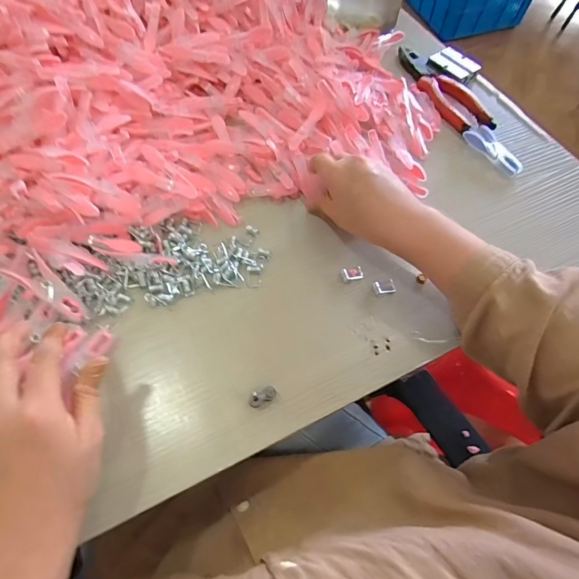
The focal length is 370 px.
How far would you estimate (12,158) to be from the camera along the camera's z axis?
37.3 cm

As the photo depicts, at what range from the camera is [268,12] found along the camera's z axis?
510mm

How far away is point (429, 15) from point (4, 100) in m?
2.335

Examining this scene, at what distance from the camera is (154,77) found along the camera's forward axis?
43.5 cm

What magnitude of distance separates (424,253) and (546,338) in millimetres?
110

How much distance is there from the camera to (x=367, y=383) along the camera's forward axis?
32.7 centimetres

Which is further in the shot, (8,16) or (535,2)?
(535,2)

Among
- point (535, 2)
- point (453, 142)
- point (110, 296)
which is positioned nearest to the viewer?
point (110, 296)

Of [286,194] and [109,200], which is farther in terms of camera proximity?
[286,194]

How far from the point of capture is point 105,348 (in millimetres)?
337

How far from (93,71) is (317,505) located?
1.654 feet

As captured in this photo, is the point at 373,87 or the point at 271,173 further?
the point at 373,87

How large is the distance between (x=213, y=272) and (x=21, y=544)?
243mm

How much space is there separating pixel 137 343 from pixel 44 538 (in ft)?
0.523

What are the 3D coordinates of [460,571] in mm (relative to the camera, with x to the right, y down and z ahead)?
(89, 146, 191)

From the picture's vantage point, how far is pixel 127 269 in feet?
1.202

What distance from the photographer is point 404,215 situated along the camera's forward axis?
12.72 inches

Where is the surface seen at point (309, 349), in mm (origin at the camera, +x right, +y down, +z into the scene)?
(19, 56, 342)

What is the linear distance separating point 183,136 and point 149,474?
1.179 ft

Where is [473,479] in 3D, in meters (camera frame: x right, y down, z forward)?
(0.181, 0.187, 0.362)

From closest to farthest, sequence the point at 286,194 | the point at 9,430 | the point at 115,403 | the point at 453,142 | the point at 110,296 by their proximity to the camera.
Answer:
1. the point at 9,430
2. the point at 115,403
3. the point at 110,296
4. the point at 286,194
5. the point at 453,142

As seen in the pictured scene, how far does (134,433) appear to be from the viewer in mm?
313

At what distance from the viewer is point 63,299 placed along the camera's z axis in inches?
13.43
